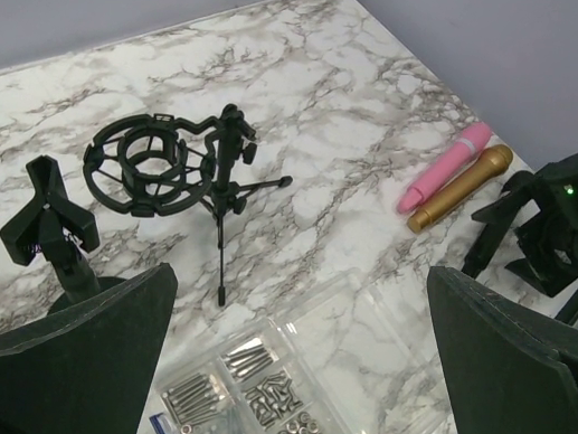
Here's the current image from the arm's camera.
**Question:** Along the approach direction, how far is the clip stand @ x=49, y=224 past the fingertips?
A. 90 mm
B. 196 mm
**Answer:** A

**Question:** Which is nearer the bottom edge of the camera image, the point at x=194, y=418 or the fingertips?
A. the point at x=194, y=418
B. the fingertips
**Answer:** A

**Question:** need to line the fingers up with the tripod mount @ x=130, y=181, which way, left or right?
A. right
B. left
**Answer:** B

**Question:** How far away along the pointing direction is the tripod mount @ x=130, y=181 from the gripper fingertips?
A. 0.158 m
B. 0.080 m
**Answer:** A

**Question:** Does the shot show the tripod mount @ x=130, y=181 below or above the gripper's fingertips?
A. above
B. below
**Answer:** A

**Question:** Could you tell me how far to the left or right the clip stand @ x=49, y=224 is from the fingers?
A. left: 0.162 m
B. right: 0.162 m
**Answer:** A

